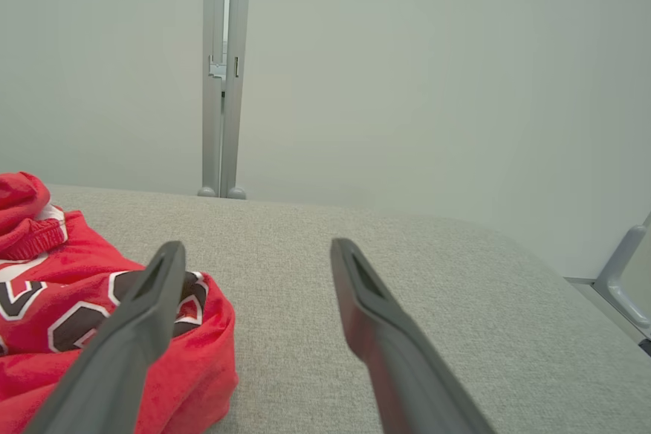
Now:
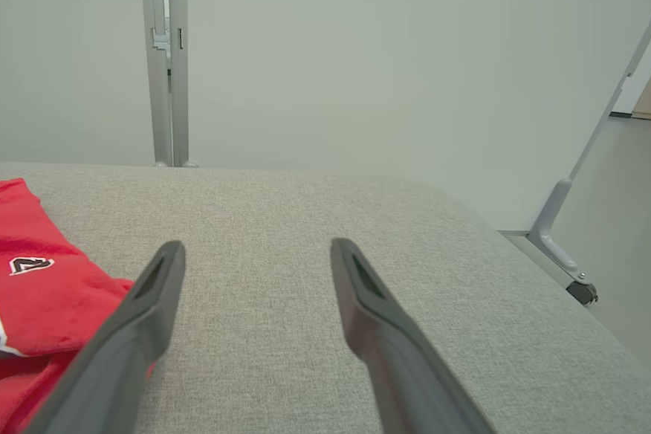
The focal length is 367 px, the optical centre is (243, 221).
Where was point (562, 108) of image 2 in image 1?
[639, 151]
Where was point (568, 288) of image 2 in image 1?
[641, 345]
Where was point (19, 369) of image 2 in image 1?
out of view
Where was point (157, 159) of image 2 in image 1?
[204, 184]
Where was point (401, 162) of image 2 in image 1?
[458, 199]
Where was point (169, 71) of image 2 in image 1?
[222, 94]
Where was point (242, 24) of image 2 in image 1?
[300, 53]
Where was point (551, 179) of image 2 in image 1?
[621, 226]
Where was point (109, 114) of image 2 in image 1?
[161, 137]
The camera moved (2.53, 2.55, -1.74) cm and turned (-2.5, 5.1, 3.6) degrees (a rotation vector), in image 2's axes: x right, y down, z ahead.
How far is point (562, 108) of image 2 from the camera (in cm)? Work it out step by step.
In image 1: (639, 151)
Lens distortion: too large to triangulate
Estimated depth ≈ 80.5 cm
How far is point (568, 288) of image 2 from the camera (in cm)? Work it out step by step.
In image 1: (641, 345)
Lens distortion: too large to triangulate
Estimated depth ≈ 89.5 cm
